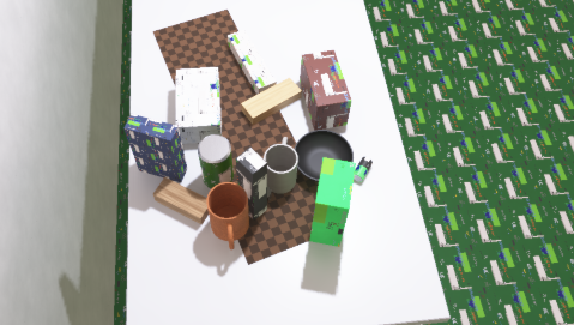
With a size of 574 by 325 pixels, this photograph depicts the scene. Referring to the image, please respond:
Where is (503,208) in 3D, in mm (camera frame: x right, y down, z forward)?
(784, 163, 2246)

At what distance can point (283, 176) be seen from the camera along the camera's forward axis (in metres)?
1.211

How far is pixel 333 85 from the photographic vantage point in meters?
1.302

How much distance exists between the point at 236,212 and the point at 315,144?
0.763ft

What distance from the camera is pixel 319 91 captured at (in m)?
1.293

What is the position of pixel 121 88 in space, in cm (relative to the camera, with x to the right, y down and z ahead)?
(-68.4, -30.6, 246.3)

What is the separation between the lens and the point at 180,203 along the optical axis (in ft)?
4.012

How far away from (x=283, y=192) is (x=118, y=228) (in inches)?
42.61

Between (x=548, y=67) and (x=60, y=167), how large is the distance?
2024mm

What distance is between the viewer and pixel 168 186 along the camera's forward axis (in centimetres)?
124.1

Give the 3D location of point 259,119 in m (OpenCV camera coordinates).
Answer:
(-0.062, -0.097, 1.354)

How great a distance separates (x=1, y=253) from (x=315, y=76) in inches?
28.19

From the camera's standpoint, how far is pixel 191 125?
1271 millimetres

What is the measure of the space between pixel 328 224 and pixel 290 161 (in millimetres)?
189

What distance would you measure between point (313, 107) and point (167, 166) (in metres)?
0.339

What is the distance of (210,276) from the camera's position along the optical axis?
1184 mm

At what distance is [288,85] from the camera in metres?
1.379

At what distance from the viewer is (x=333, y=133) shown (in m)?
1.312
